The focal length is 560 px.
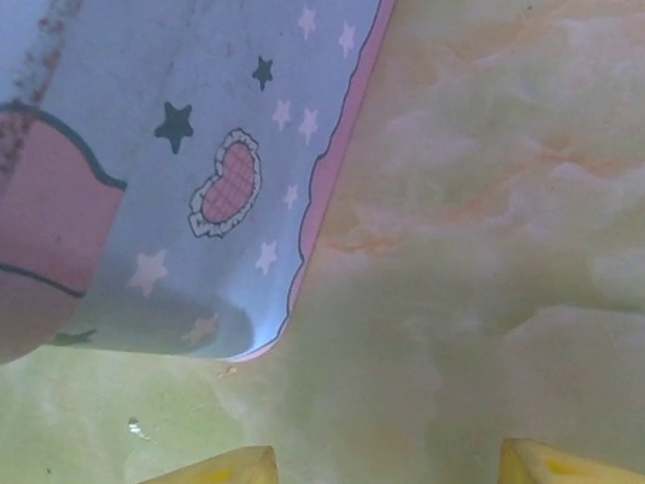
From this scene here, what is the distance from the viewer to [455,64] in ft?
0.39

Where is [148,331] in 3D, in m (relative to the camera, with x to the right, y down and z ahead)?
(-0.025, 0.013, 0.083)

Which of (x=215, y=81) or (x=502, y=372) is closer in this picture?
(x=215, y=81)

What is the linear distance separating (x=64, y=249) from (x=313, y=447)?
69mm

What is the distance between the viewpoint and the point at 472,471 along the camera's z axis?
0.10 m

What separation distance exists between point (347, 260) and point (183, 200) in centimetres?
4.6

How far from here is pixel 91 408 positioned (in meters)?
0.13

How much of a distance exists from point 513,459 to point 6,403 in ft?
0.40

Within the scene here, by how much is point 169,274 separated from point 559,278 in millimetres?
69

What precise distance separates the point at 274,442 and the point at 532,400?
2.06 inches

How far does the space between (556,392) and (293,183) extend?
2.45 inches

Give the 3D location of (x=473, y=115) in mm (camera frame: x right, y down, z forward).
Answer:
(32, -27, 115)

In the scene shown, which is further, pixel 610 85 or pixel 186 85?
pixel 610 85

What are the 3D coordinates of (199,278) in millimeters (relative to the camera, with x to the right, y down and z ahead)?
(-19, 6, 87)

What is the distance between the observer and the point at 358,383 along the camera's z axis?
0.11 metres

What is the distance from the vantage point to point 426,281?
11.0cm

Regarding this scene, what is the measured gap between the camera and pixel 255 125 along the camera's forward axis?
0.09 metres

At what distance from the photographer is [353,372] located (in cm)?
11.2

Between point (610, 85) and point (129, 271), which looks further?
point (610, 85)

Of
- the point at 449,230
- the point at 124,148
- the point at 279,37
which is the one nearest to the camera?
the point at 124,148

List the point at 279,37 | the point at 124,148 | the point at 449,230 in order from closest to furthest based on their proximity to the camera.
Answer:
the point at 124,148 → the point at 279,37 → the point at 449,230

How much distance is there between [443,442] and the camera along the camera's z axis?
0.335 ft

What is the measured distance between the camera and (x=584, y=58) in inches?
4.30
